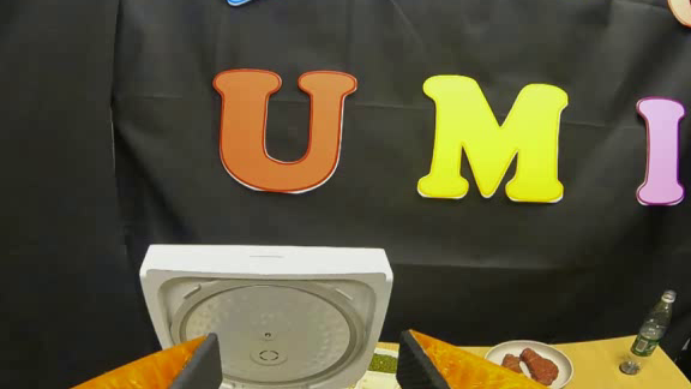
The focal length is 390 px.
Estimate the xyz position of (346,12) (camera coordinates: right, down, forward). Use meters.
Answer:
(0.006, -0.437, 0.730)

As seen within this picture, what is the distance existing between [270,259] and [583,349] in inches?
28.97

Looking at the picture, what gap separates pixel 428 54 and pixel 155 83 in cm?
60.9

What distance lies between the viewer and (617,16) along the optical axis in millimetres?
635

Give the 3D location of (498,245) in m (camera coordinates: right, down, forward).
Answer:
(0.333, 0.129, 0.781)

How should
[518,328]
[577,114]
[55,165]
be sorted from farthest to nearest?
[518,328] → [577,114] → [55,165]

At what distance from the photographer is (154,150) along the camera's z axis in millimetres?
789

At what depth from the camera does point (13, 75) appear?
1.585 ft

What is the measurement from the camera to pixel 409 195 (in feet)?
2.60

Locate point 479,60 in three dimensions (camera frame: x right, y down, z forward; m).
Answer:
(0.285, -0.313, 0.724)

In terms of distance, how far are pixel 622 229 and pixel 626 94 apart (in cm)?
36.2

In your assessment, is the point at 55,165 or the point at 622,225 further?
the point at 622,225

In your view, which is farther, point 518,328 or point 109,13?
point 518,328

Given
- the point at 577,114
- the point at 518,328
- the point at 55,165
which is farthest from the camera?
the point at 518,328

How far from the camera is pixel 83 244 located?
69.9 centimetres

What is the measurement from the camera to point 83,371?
2.205 ft

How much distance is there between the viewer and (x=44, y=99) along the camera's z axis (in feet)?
1.85

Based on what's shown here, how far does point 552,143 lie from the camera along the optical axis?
73.5 centimetres

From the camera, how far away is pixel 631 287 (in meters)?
0.76

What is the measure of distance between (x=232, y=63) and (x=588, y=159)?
0.83 metres

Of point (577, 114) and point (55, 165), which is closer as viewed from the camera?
point (55, 165)

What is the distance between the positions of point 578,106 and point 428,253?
0.50m

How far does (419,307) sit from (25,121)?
0.94 metres
